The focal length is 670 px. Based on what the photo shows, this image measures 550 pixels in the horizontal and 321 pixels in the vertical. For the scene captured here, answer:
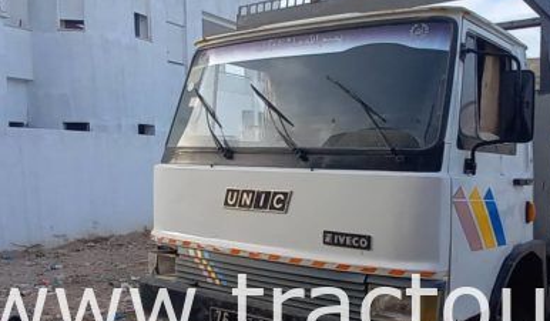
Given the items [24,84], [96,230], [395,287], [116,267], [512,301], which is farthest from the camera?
[24,84]

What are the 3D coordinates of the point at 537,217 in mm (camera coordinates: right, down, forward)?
(1770, 381, 4345)

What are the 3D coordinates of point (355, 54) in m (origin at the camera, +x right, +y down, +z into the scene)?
(0.43, -0.56, 3.59)

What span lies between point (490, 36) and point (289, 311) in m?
1.89

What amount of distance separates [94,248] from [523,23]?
947cm

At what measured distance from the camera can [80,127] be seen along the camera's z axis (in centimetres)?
1697

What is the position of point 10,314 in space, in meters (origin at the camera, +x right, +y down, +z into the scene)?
(-2.70, 1.59, 7.08)

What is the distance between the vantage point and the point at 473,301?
11.0ft

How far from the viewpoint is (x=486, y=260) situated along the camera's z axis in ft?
11.4

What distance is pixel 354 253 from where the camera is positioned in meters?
3.25

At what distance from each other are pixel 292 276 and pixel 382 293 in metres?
0.53

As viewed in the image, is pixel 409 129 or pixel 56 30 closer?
pixel 409 129

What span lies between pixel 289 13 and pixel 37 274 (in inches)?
240

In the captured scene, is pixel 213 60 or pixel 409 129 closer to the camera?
pixel 409 129

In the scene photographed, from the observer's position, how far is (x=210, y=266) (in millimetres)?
3849

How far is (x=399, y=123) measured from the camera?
3.32 meters

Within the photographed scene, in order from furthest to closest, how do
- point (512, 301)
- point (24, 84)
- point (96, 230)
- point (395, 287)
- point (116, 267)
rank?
point (24, 84) > point (96, 230) > point (116, 267) > point (512, 301) > point (395, 287)

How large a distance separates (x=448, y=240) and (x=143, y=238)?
11034mm

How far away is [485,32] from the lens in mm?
3664

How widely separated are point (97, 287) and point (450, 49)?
6.47m

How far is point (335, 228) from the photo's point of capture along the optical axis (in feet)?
10.9

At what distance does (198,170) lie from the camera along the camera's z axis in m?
3.98

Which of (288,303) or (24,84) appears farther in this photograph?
(24,84)
